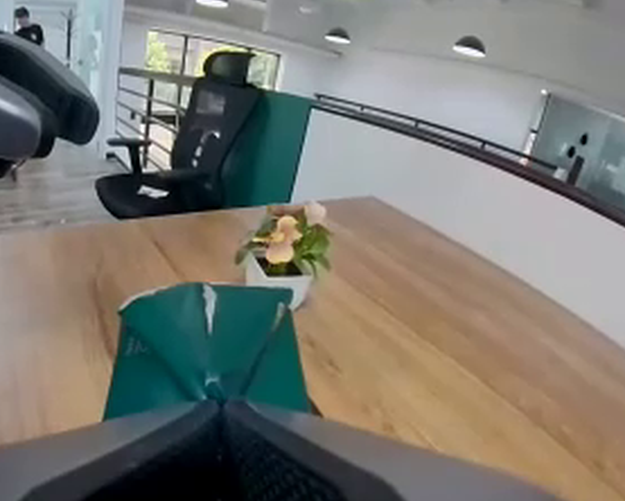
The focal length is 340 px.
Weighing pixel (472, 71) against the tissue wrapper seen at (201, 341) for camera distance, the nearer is the tissue wrapper seen at (201, 341).
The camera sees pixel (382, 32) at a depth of 5739 mm.
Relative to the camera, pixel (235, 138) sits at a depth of 1486 mm.
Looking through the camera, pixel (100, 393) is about 264 mm away.
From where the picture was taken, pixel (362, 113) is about 1121 mm away.
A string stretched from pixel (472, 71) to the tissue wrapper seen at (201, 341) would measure 6404 mm.
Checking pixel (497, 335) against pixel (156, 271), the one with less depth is pixel (156, 271).
